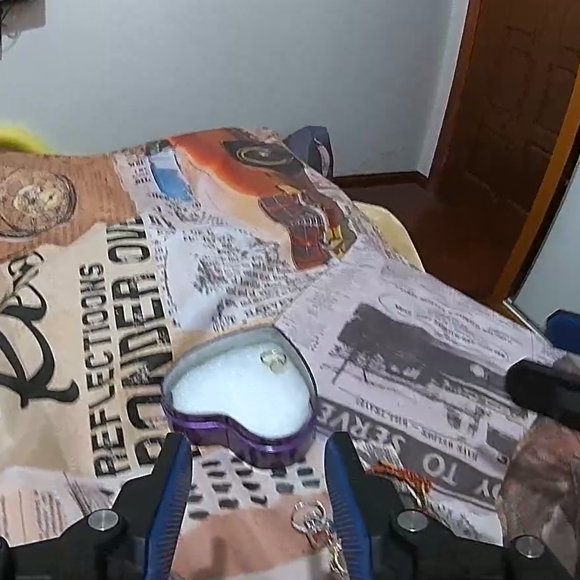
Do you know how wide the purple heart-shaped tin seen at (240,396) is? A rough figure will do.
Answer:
10 cm
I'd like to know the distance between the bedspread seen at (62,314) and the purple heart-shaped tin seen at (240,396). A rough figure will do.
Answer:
17 cm
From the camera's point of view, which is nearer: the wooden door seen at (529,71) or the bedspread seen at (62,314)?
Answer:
The bedspread
